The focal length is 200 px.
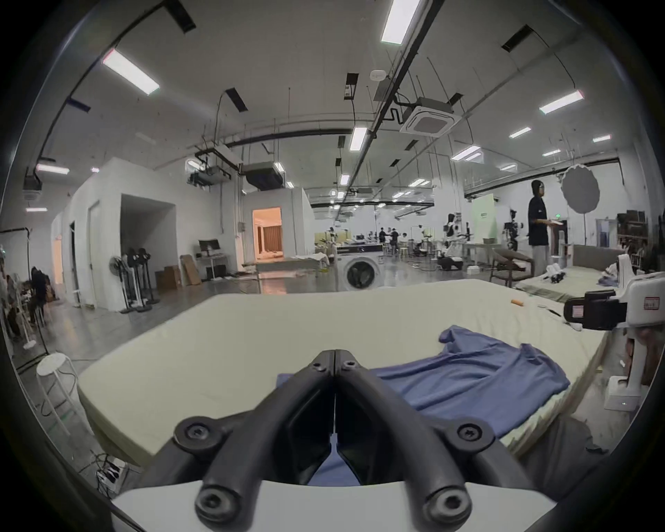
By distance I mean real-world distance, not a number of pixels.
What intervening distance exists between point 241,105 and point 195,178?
2.801 meters

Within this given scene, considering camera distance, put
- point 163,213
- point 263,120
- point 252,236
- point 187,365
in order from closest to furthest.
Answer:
point 187,365 → point 163,213 → point 263,120 → point 252,236

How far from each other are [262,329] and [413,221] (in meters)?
9.382

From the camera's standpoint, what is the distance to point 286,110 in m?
4.912

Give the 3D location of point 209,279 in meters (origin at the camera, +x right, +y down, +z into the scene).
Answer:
(-3.935, 0.420, 5.444)

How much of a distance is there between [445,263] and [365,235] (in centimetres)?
446.7

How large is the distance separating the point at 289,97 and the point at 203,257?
551.2 centimetres

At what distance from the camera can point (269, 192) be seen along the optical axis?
6990mm

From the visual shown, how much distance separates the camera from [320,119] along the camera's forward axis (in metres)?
5.559

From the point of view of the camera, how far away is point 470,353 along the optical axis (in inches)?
16.79

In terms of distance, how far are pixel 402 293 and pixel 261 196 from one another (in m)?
7.216

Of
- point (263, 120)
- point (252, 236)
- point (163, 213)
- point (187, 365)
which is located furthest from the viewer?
point (252, 236)

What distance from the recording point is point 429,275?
4.496m

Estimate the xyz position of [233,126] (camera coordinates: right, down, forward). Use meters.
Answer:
(-3.521, -4.936, 5.177)

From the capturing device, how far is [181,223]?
4.473 metres

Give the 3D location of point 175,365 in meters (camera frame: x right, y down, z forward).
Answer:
(-0.474, 0.299, 0.413)

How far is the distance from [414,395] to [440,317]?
482 mm

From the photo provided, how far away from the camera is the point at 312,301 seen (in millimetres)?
1106

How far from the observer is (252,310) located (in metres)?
0.959

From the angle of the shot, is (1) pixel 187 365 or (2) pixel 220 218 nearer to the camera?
(1) pixel 187 365

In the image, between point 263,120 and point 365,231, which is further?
point 365,231

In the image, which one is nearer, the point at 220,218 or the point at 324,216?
the point at 220,218

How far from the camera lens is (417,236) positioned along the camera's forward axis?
337.01 inches
